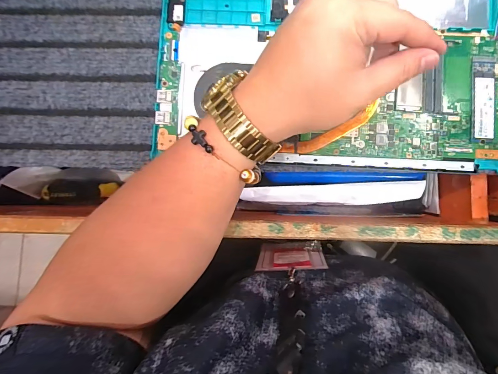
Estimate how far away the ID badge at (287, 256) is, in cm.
43.9
